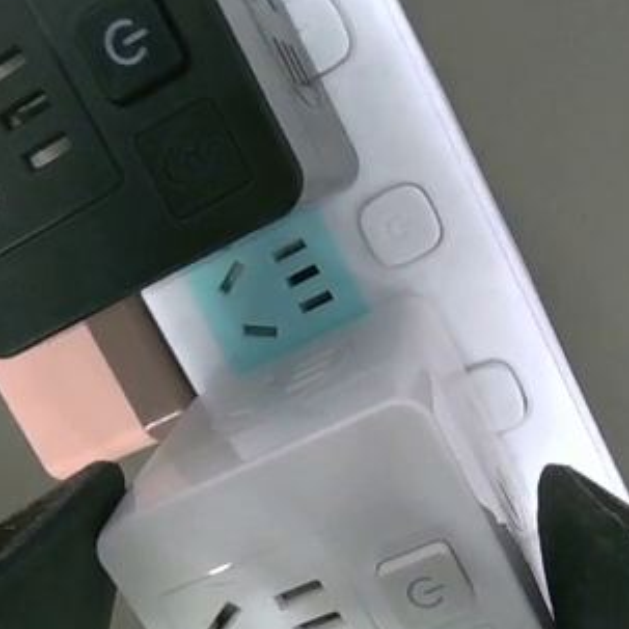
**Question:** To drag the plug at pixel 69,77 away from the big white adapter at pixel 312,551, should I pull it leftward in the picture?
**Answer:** yes

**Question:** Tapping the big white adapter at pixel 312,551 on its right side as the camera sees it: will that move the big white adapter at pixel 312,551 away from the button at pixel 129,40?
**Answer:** no

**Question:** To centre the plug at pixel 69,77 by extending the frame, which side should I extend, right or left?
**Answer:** left

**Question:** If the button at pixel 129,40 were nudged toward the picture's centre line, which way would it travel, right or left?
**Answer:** right

